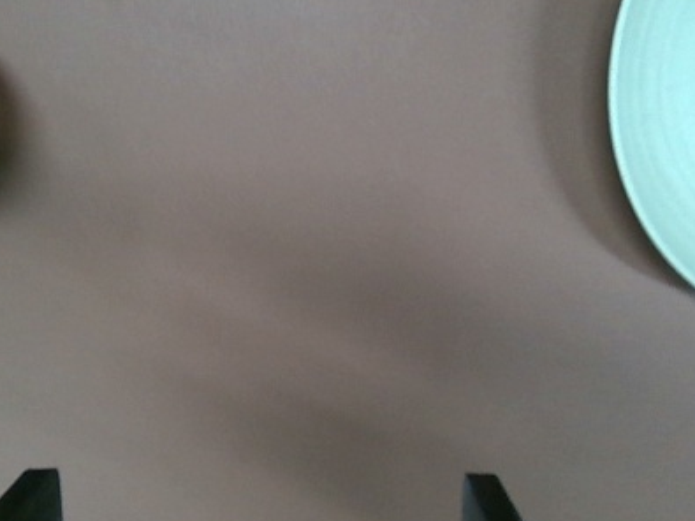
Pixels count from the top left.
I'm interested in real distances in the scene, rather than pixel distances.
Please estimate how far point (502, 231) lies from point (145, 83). 6.7 inches
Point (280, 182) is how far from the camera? 11.8 inches
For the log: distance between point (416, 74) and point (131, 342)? 7.0 inches
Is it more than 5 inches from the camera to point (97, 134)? yes
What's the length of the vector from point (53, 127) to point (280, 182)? 4.0 inches
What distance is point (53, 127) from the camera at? 11.4 inches
